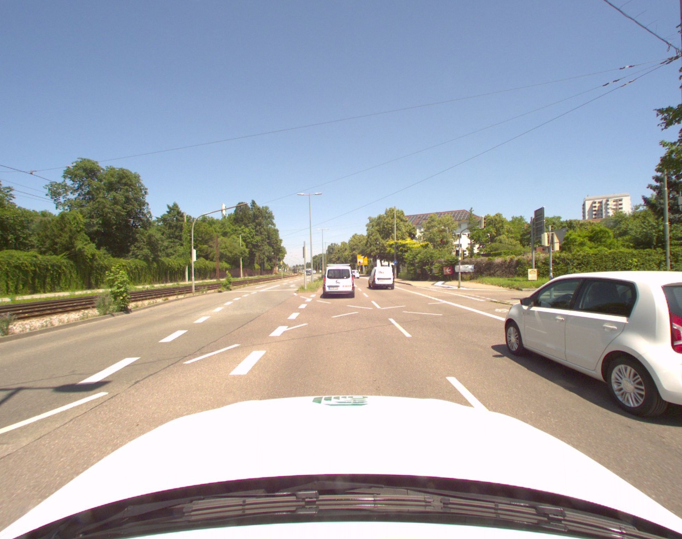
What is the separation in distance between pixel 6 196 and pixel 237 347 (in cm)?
3161

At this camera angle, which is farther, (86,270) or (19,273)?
(86,270)

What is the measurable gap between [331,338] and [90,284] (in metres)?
32.0

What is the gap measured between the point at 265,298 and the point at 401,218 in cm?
6516

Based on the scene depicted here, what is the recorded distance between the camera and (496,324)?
9.20m

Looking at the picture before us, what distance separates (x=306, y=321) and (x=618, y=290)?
759 centimetres

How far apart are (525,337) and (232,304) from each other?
13.0 meters

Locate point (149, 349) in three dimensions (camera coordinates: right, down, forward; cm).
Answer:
(-390, 160, 685)

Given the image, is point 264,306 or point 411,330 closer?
point 411,330

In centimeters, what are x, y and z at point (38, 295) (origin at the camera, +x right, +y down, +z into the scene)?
(-2138, 184, 2362)

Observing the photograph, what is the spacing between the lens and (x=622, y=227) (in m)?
40.9

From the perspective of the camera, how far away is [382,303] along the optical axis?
49.6ft

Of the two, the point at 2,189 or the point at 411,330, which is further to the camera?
the point at 2,189

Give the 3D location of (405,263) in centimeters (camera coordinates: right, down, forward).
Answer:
(1002, -96, 5373)

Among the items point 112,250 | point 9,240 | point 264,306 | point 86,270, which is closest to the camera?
point 264,306

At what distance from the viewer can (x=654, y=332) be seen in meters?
3.33

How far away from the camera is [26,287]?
79.3ft

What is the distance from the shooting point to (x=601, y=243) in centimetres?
3234

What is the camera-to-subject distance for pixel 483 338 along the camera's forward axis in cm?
733

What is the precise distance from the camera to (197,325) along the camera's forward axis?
32.3ft

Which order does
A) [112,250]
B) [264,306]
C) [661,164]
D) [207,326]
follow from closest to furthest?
[207,326] < [264,306] < [661,164] < [112,250]

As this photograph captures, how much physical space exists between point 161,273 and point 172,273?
320 cm

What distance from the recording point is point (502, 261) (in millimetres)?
32178
